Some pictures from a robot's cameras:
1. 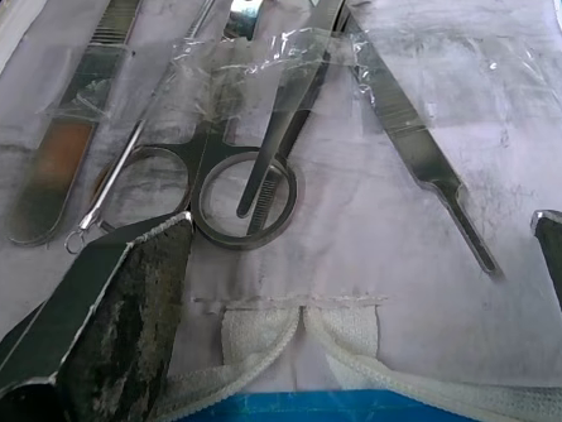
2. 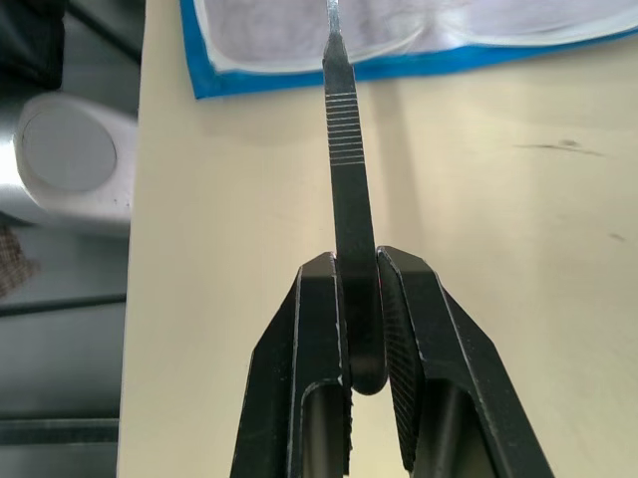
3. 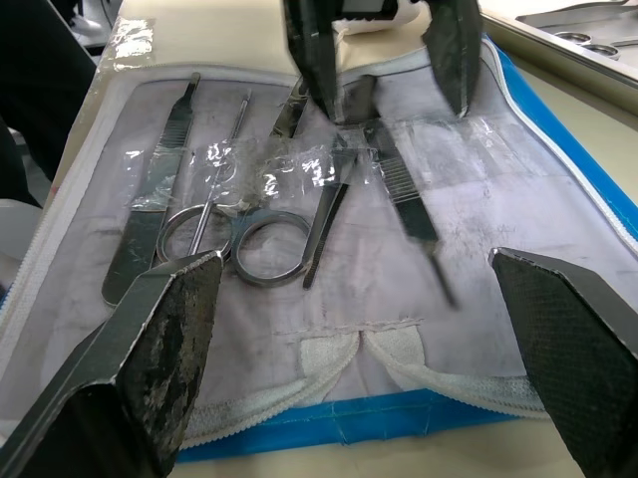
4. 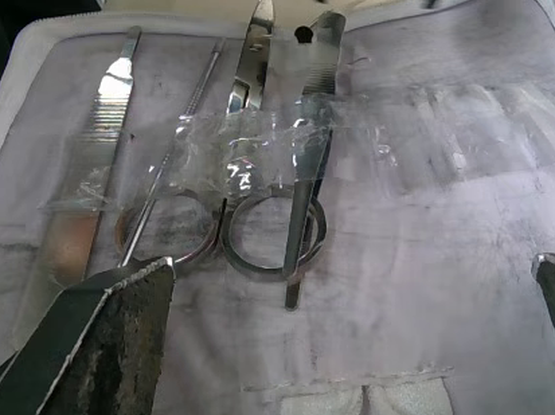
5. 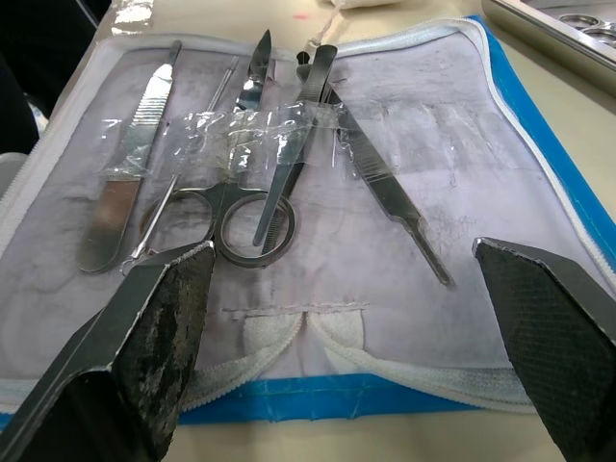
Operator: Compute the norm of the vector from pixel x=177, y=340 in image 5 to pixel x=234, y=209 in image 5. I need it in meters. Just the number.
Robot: 0.05
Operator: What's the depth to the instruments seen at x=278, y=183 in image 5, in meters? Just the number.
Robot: 0.12
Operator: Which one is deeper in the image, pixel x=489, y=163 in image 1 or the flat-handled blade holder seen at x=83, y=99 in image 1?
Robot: flat-handled blade holder seen at x=83, y=99 in image 1
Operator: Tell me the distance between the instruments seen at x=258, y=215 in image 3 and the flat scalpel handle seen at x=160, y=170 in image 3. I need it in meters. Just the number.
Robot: 0.04
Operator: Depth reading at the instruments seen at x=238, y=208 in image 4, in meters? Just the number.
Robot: 0.11
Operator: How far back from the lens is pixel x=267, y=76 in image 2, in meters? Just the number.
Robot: 0.14
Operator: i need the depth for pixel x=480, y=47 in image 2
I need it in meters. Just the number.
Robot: 0.14
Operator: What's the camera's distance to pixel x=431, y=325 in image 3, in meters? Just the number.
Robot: 0.09
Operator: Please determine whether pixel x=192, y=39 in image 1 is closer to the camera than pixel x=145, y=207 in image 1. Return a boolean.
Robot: false
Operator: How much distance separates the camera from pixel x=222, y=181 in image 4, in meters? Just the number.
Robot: 0.12
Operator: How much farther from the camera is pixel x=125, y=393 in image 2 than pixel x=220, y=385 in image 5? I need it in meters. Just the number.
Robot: 0.05
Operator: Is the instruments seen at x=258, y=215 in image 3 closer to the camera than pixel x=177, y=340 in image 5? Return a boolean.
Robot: false
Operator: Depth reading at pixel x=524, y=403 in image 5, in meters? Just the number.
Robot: 0.07
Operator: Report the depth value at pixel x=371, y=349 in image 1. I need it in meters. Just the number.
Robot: 0.09
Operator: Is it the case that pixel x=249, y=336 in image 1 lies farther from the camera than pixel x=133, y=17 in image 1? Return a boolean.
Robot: false
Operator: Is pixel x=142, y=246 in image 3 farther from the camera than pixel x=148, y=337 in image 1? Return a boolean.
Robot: true
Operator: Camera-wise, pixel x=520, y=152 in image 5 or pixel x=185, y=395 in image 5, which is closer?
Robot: pixel x=185, y=395 in image 5
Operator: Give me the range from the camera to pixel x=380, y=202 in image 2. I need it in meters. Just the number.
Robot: 0.14
